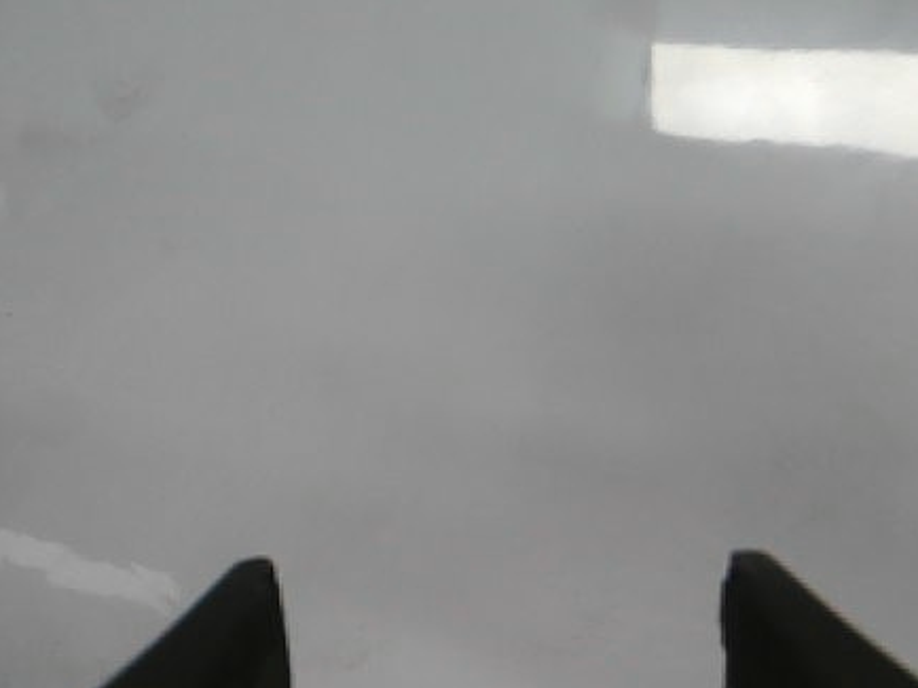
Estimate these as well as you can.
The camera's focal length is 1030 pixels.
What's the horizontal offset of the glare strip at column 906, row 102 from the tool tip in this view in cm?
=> Right 10.1 centimeters
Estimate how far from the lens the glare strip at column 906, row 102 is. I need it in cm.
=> 26.2 centimeters
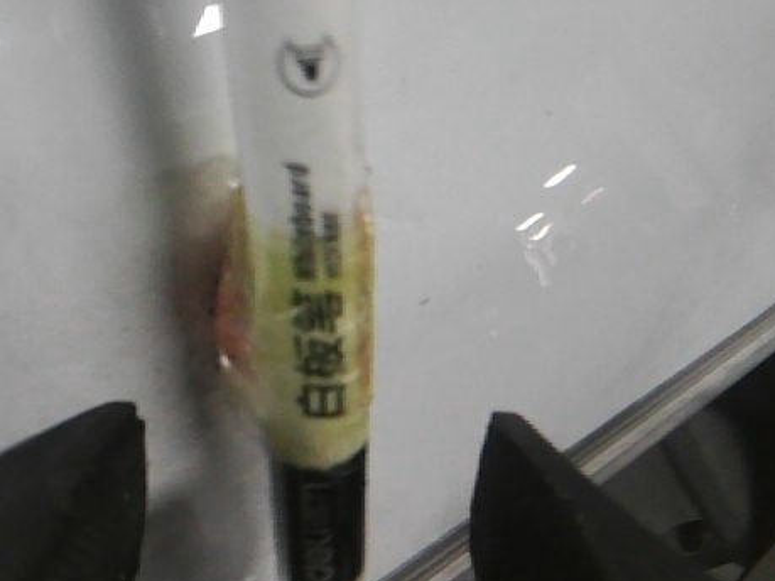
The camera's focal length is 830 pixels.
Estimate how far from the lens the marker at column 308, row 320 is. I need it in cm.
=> 10.0 centimeters
